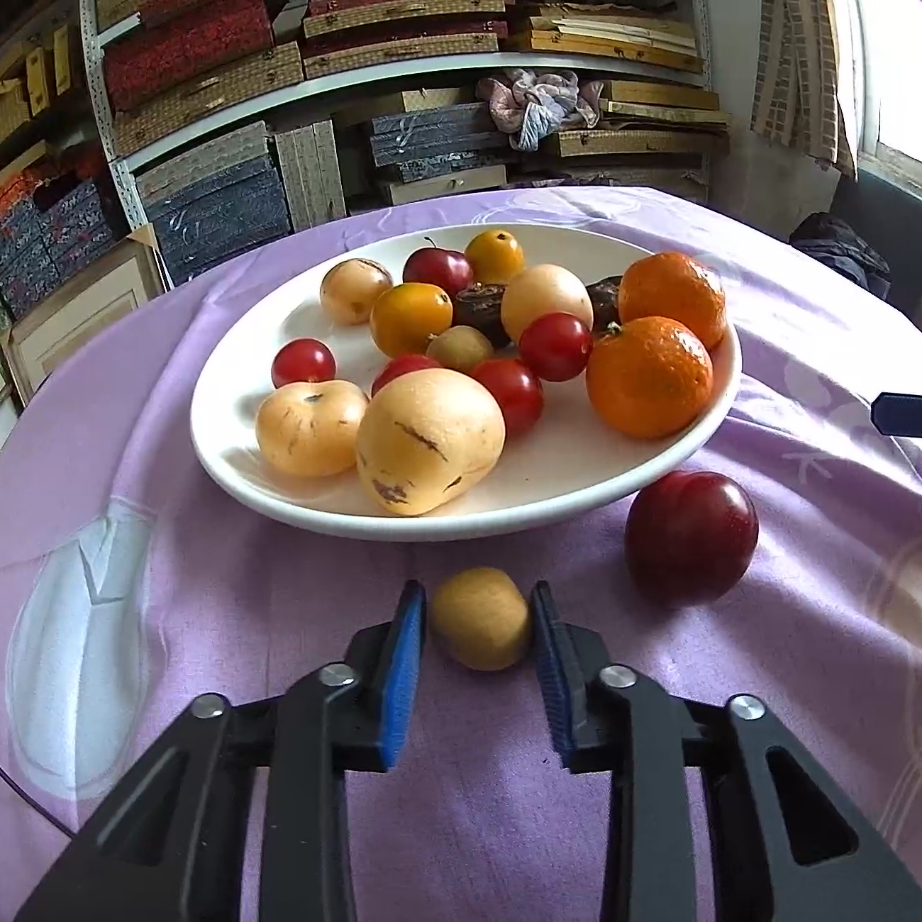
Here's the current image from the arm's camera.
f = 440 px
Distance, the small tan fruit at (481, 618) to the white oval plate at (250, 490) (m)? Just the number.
0.079

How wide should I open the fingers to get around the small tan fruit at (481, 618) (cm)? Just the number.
2.4

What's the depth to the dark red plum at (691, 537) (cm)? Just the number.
10.3

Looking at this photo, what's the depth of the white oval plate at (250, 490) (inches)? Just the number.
4.8

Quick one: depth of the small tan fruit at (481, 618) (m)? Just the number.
0.104

